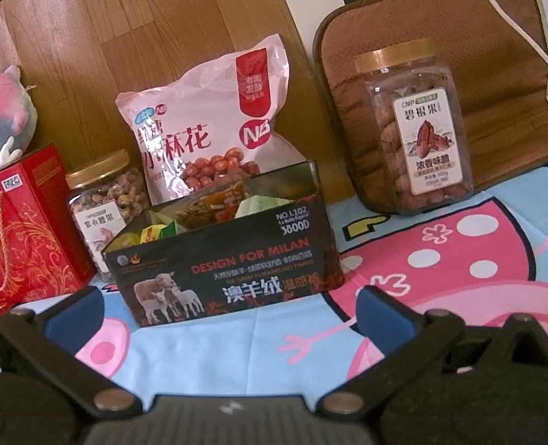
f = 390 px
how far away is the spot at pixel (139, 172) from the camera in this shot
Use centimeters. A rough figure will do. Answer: 48cm
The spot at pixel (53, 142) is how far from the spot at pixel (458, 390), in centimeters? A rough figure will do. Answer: 62cm
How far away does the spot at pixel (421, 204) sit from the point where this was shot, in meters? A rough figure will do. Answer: 0.38m
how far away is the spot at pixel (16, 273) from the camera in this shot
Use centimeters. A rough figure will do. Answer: 47cm
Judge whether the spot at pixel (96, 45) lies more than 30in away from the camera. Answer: No
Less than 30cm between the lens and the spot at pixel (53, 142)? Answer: No
